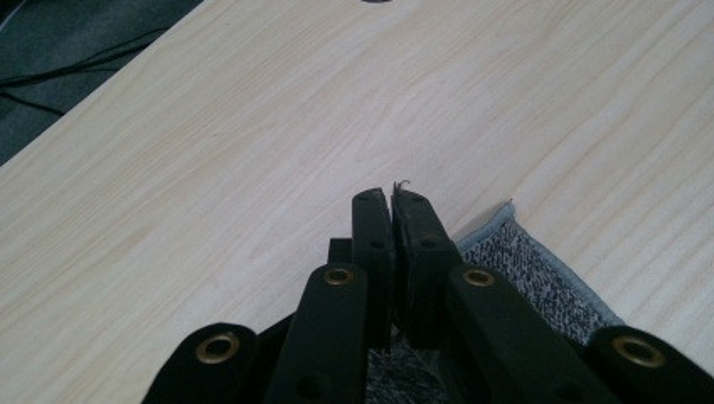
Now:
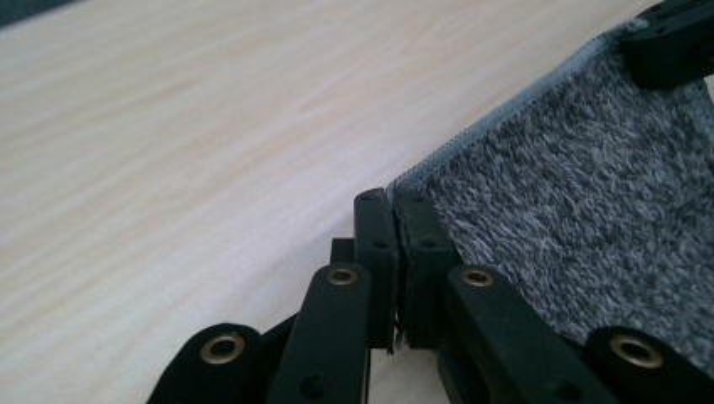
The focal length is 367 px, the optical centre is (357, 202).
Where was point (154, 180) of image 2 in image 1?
[120, 358]
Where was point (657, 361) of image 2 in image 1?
on the gripper
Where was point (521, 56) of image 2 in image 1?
[497, 144]
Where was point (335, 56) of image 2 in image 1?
[283, 175]
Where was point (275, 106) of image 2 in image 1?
[225, 254]
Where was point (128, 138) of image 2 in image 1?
[94, 308]
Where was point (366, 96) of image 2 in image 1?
[317, 230]
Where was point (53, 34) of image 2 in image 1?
[18, 184]
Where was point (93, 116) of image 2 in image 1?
[61, 284]
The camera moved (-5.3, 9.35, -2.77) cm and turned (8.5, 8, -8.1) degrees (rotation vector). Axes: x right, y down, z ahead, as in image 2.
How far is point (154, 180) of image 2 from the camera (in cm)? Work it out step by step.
In image 1: (120, 358)
Lens distortion: small
Without the rotation = (120, 358) rotated by (-8.5, -8, 8.1) degrees = (-13, 404)
Disparity in y = 404 - 180 = 224 px
Pixels from centre = 404 - 202 = 202 px
Depth = (focal length × move down - pixels from centre × move ahead) / disparity = (367 × 9.35 - 202 × (-2.77)) / 224 = (3431.45 - (-559.54)) / 224 = 3990.99 / 224 = 17.8 cm
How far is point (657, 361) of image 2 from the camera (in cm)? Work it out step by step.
In image 1: it moves with the camera, so can't triangulate
Depth ≈ 5.4 cm
